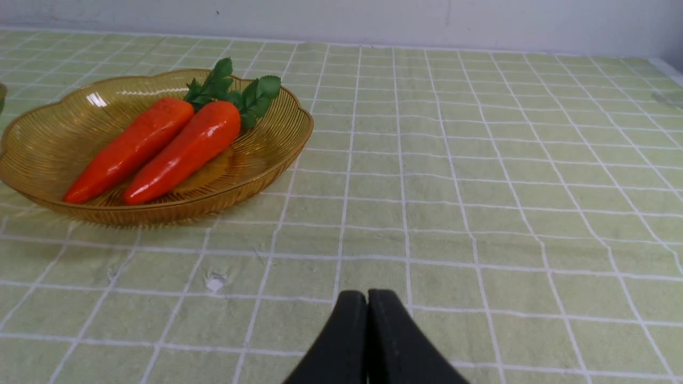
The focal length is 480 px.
Question: Judging from the image, how far is the amber plate seen at (47,149) from point (503,288)? A rough figure will do. Reply in plain English.
Answer: It comes to 15 inches.

Question: From the camera's point of view, which is nearer: point (503,288) or the amber plate seen at (47,149)? Reply in plain English.
Answer: Point (503,288) is closer.

Question: Now find how far point (115,52) is from point (620,128). A rough figure will do. Reply in plain English.
Answer: Roughly 25 inches in a straight line.

Question: camera to point (620,128) distance pls
A rough figure will do. Reply in plain English.
Answer: Its depth is about 21 inches.

